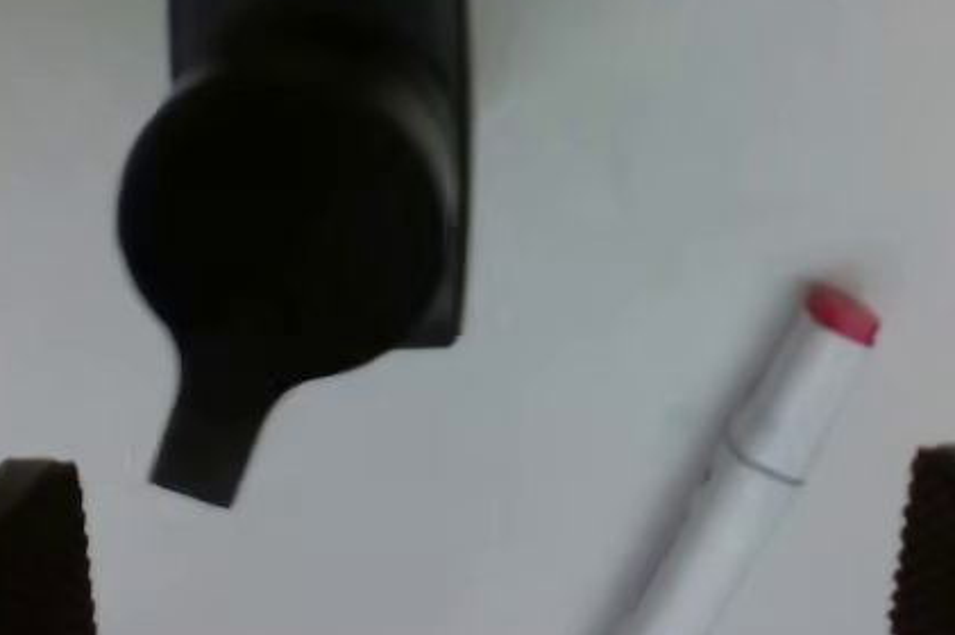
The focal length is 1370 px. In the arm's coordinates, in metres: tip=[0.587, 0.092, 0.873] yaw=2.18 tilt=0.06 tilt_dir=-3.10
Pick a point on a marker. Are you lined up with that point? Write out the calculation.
Marker: pixel (772, 438)
Going straight down, the gripper lands at: (447, 60)
Error right in the picture ≈ 0.066 m
Error up in the picture ≈ -0.080 m
Picture right, in the arm's axes = (cos(yaw), sin(yaw)) = (cos(2.18), sin(2.18)) = (-0.572, 0.820)
Picture up, in the arm's axes = (-sin(yaw), cos(yaw)) = (-0.820, -0.572)
Move = error right × picture right + error up × picture up = 0.066 × (-0.572, 0.820) + (-0.080) × (-0.820, -0.572) = (0.028, 0.100) m
Goal = tip + move = (0.587, 0.092) + (0.028, 0.100) = (0.615, 0.192) m
Length of the move = √(0.028² + 0.100²) = 0.104 m
Lined up (within 0.02 m)? 0.104 ≥ 0.02, so no
